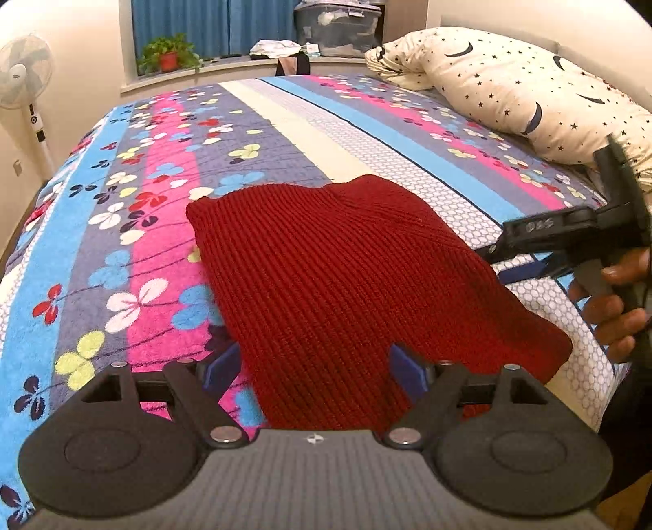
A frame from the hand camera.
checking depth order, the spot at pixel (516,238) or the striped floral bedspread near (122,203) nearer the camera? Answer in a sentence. The spot at pixel (516,238) is closer to the camera.
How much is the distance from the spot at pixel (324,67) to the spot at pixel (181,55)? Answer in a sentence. They're about 1055 millimetres apart.
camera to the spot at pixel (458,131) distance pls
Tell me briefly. Close to 868 millimetres.
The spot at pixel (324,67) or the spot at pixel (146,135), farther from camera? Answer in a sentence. The spot at pixel (324,67) sits farther back.
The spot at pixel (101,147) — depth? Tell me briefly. About 666 millimetres.
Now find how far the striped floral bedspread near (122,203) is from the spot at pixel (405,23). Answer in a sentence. I get 2464 millimetres.
